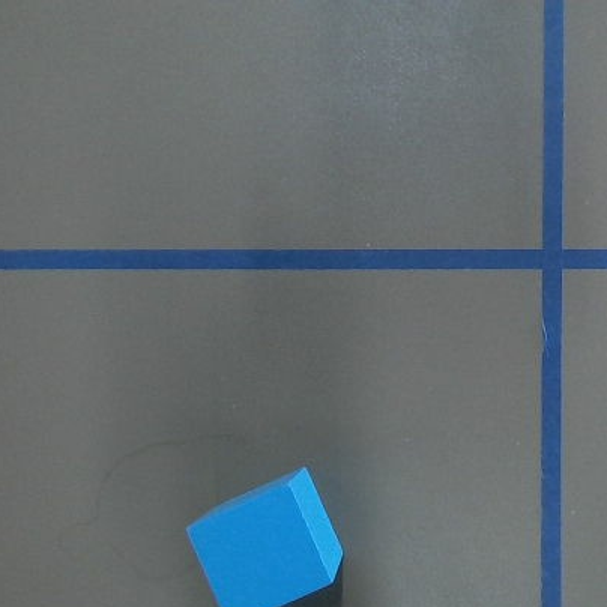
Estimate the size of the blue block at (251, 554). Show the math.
Actual size ≈ 6.3 cm
Edge pixels: (206, 574), (330, 520)
Size in the image = √((330 − 206)² + (574 − 520)²) = 135 px
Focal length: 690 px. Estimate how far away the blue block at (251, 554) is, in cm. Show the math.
Depth = focal length × actual size ÷ size in the image = 690 × 6.3 ÷ 135 = 32.2 cm
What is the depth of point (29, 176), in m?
0.361
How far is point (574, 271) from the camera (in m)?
0.358
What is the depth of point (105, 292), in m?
0.360
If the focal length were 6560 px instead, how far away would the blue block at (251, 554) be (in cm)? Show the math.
Depth = focal length × actual size ÷ size in the image = 6560 × 6.3 ÷ 135 = 306.1 cm
